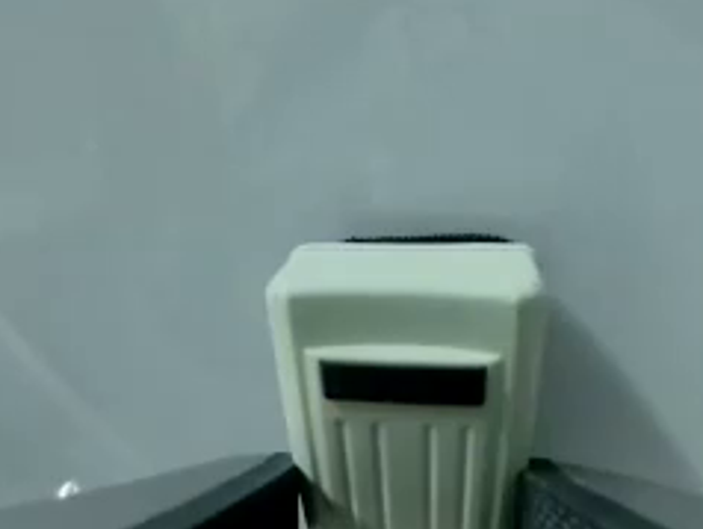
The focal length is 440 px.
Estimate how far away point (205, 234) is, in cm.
12.3
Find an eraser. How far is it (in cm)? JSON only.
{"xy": [403, 418], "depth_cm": 9.1}
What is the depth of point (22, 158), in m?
0.13
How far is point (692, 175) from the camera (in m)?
0.09
